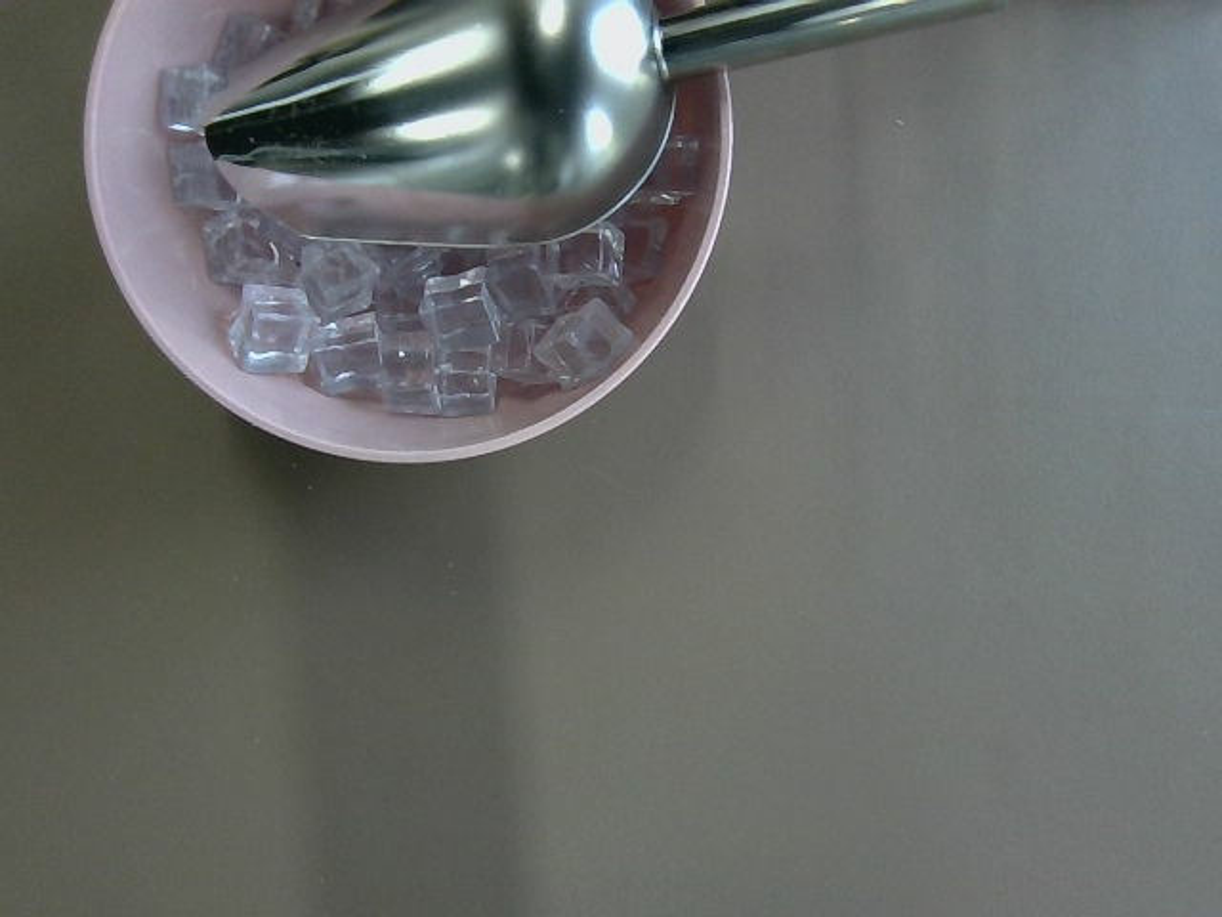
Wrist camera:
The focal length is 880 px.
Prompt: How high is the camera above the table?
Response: 37.2 centimetres

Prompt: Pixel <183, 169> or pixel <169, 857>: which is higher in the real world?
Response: pixel <183, 169>

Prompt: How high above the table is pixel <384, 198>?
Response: 8.1 centimetres

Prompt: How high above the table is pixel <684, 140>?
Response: 6.6 centimetres

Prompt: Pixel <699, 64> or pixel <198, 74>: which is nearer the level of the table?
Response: pixel <198, 74>

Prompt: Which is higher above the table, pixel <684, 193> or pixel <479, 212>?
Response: pixel <479, 212>

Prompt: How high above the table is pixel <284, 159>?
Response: 8.3 centimetres

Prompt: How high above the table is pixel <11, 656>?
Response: 0.0 centimetres

